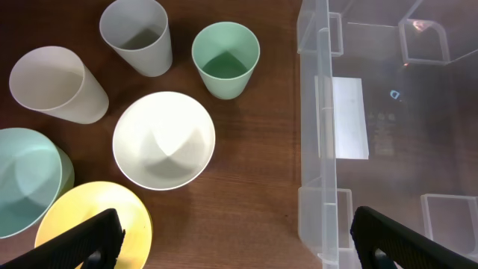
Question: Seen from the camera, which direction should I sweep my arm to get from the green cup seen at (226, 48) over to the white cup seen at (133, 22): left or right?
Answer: Left

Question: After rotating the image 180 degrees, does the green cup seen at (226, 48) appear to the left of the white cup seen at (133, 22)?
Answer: Yes

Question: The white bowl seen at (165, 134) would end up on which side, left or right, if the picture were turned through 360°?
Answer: Left

